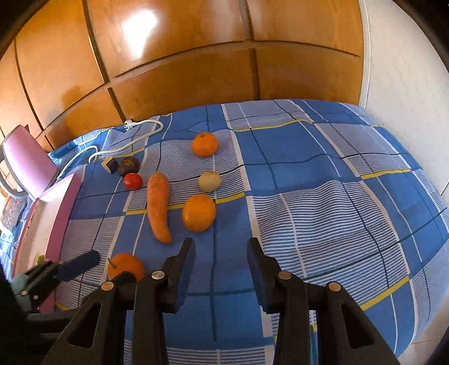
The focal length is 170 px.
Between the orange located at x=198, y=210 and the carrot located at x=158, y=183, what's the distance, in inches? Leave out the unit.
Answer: 3.0
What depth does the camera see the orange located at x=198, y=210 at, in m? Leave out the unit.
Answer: 0.167
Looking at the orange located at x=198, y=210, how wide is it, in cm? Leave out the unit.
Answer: 3.5
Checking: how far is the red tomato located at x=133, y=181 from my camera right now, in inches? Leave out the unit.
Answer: 9.3
